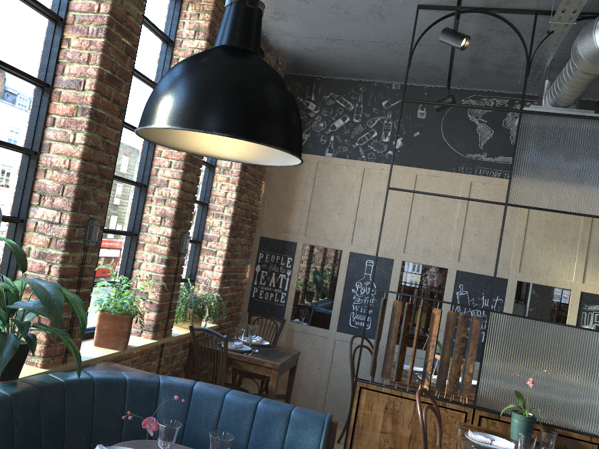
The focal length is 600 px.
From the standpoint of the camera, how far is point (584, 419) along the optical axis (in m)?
3.67

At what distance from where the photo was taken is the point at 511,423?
3.61 m

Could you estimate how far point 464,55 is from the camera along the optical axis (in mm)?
4812

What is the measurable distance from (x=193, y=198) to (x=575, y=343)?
260 centimetres

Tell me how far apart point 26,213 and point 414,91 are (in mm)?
3993

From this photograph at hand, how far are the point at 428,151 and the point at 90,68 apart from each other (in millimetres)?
3629

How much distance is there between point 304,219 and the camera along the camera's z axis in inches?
230

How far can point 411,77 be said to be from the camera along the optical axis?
5571 millimetres

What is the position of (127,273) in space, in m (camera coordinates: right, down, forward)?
(-1.18, 0.33, 4.01)

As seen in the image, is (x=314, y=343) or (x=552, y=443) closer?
(x=552, y=443)

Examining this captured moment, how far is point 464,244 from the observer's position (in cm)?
555

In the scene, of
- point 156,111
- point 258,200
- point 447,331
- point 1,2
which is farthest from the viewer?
point 258,200

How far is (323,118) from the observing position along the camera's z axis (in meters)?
5.92

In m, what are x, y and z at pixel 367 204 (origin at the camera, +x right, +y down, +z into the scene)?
(0.64, -0.19, 5.75)

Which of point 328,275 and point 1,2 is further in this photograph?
point 328,275

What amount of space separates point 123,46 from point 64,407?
1.79 meters

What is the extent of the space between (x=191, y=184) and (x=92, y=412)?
6.12 feet

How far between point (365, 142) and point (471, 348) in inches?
101

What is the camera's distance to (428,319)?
219 inches

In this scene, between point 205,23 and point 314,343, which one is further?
point 314,343

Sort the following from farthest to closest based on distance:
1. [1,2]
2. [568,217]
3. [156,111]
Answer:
[568,217]
[1,2]
[156,111]

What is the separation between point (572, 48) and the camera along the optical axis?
3.63 m

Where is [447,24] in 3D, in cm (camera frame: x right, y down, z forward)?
(103, -141, 427)
